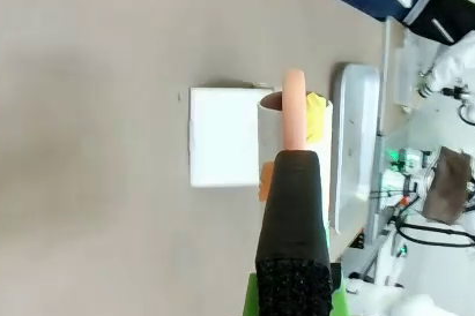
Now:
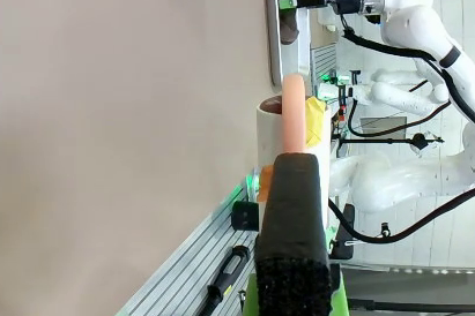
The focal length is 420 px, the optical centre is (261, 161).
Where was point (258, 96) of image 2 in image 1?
hidden
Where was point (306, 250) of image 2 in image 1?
on the gripper
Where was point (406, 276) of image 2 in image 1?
out of view
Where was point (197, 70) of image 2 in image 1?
[230, 263]
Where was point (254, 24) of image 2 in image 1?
hidden
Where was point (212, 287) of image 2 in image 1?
out of view
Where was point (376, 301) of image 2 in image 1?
out of view
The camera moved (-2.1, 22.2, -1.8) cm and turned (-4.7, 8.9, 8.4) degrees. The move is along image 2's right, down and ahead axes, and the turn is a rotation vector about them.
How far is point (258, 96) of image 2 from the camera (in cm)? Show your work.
Same point in image 1: hidden, so can't triangulate
Estimated depth ≈ 80.3 cm
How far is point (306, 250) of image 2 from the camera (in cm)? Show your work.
Same point in image 1: it moves with the camera, so can't triangulate
Estimated depth ≈ 10.0 cm
